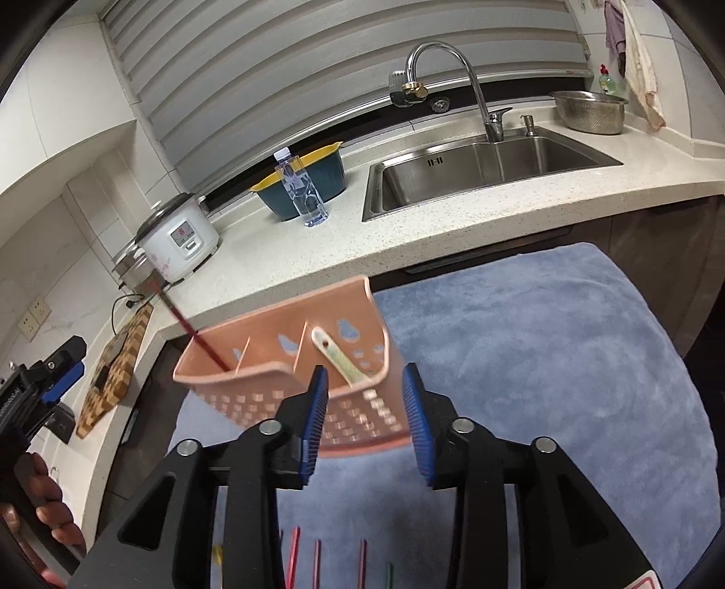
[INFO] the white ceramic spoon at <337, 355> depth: 21.8 cm
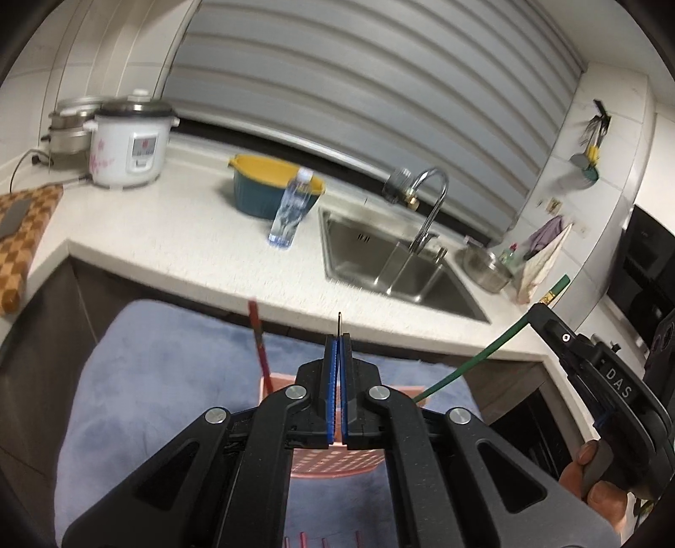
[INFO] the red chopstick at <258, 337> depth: 19.4 cm
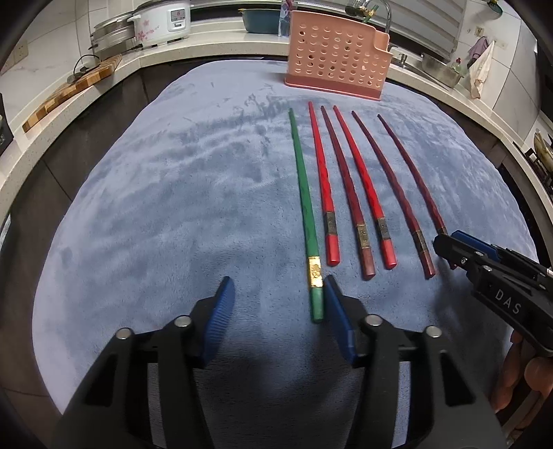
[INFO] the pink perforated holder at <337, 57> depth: 25.8 cm
